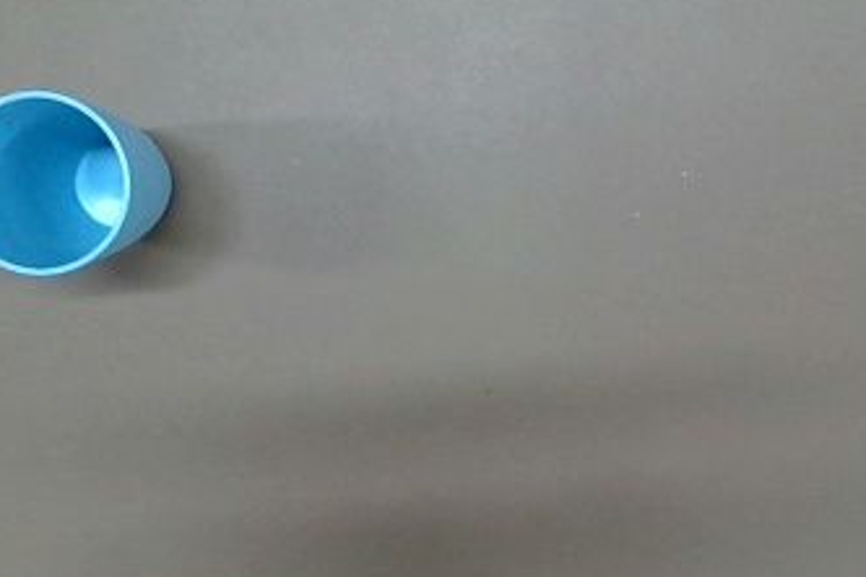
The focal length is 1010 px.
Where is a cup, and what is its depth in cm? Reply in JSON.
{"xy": [61, 183], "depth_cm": 51.4}
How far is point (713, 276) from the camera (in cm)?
53.7
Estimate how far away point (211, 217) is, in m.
0.530
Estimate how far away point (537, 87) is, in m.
0.522
